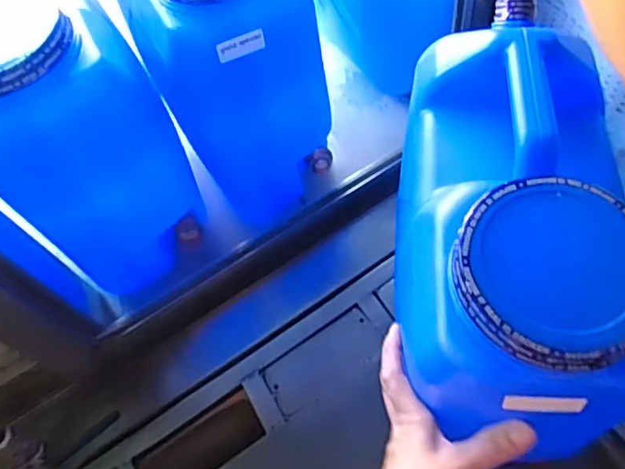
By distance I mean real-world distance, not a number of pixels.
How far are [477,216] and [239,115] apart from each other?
401mm

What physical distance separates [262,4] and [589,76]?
317 millimetres

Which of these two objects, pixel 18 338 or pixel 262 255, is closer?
pixel 18 338

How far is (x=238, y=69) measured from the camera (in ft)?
1.949

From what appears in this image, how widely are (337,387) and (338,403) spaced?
0.019 metres

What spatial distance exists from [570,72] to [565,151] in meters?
0.066

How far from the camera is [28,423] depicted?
0.770 m

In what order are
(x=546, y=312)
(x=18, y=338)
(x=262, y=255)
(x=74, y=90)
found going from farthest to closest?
1. (x=262, y=255)
2. (x=18, y=338)
3. (x=74, y=90)
4. (x=546, y=312)

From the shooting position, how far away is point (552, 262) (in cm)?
34.2

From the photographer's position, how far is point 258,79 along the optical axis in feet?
2.020

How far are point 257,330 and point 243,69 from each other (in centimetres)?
43.9

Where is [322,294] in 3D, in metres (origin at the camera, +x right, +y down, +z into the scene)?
(0.019, 0.084, 0.887)

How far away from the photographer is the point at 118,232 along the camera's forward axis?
28.80 inches

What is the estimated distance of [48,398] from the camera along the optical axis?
30.99 inches

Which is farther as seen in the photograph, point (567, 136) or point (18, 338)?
point (18, 338)

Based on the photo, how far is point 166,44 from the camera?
0.565 m

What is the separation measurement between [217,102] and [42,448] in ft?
1.540

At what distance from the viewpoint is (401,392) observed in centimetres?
46.5

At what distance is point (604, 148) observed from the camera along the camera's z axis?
46.9cm

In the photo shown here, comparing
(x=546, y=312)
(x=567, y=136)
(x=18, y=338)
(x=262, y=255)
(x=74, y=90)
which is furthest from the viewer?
(x=262, y=255)

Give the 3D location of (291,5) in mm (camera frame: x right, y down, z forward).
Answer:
(-22, -245, 576)

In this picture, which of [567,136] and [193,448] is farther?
[193,448]

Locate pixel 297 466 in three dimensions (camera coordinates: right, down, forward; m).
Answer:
(-0.013, 0.264, 0.723)
